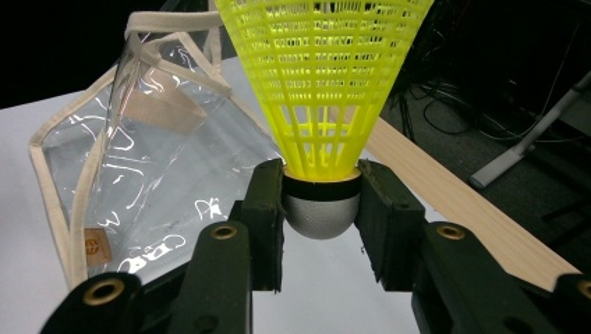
the small tan label at (96, 245) longest visible dimension: 3 cm
